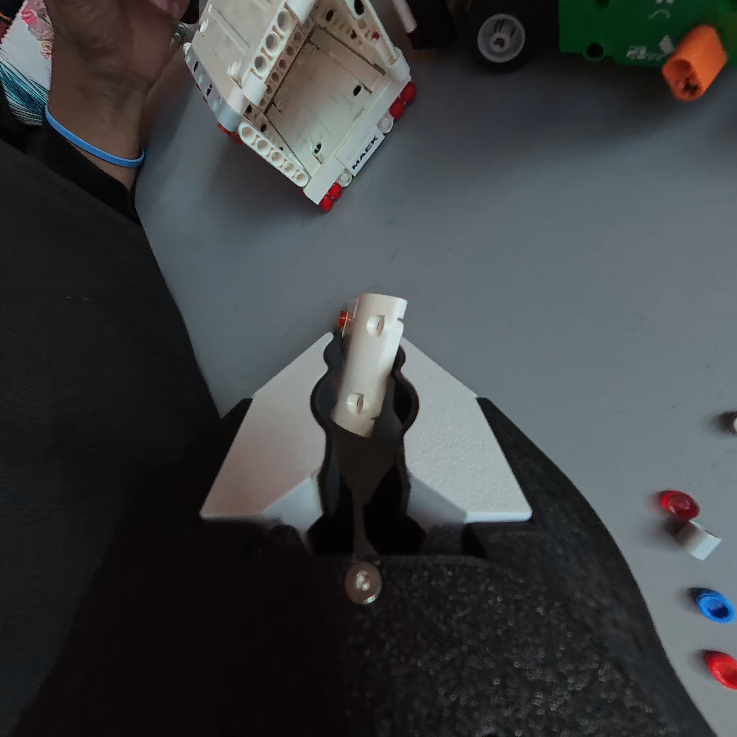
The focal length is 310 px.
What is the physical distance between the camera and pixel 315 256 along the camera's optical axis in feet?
0.613

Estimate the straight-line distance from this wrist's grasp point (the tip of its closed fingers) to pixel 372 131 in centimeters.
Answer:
10.5

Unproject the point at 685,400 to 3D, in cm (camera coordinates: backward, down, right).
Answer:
(-9.8, 1.0, 10.1)

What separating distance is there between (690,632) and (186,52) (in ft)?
1.096

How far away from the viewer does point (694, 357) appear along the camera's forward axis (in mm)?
98

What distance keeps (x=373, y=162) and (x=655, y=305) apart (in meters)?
0.145

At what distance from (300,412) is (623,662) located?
3.06 inches

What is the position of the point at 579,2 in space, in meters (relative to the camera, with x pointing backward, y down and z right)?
(-0.093, -0.110, 0.063)

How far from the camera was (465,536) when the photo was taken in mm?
64

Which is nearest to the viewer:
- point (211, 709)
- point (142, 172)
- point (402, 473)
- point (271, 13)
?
point (211, 709)

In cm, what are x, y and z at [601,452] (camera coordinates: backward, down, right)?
(-10.9, 3.0, 8.2)

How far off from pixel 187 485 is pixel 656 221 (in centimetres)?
16.1

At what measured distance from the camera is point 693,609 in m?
0.095

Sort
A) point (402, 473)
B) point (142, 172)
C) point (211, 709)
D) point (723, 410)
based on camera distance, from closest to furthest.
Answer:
1. point (211, 709)
2. point (402, 473)
3. point (723, 410)
4. point (142, 172)

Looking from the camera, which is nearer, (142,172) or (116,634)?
(116,634)

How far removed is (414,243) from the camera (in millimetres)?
152

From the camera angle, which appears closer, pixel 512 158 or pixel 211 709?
pixel 211 709

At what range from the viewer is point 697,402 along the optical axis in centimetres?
9.7

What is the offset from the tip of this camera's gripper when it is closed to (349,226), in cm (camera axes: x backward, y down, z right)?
(-2.2, -6.5, -1.0)

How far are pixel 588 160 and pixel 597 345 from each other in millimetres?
70

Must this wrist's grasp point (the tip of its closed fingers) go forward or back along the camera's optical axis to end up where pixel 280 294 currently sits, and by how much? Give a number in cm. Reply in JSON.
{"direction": "forward", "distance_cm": 5.0}

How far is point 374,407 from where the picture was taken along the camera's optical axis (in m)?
0.122

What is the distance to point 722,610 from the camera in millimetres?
91

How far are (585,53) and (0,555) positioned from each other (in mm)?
284

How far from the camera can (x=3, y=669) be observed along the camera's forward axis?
4.52 inches

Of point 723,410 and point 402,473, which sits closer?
point 402,473

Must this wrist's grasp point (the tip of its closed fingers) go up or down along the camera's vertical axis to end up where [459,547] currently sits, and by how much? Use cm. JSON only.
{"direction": "down", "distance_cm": 4.8}
